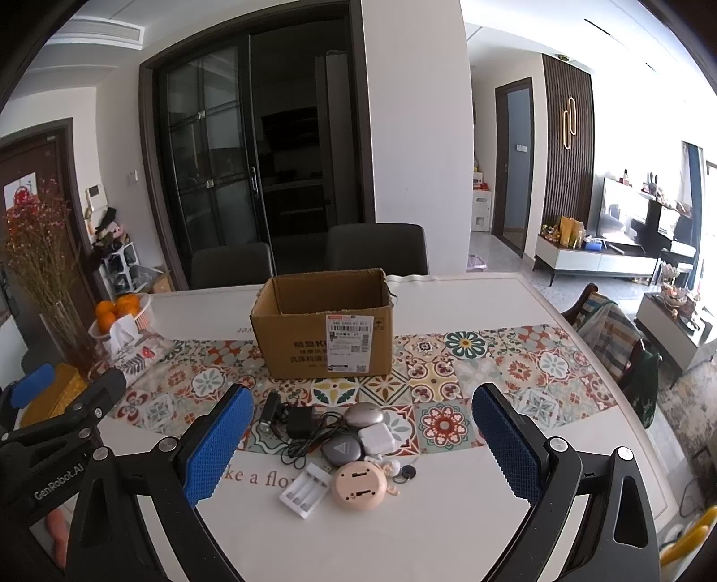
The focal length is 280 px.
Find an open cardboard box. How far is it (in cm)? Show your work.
Position in the image: (323, 327)
Edge pixels: (252, 328), (392, 322)
Span in the image = √((392 − 252)² + (328 − 322)²) = 140 px
True span ≈ 23.5 cm
Distance = focal length × true span / span in the image = 280 × 23.5 / 140 = 47.0 cm
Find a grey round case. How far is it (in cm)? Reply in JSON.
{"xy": [342, 450], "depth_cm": 35.2}
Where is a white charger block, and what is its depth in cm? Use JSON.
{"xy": [377, 438], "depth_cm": 36.6}
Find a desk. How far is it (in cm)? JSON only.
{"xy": [448, 515], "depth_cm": 27.5}
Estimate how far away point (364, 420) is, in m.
0.40
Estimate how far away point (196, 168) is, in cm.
146.9
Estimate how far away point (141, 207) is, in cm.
146.1
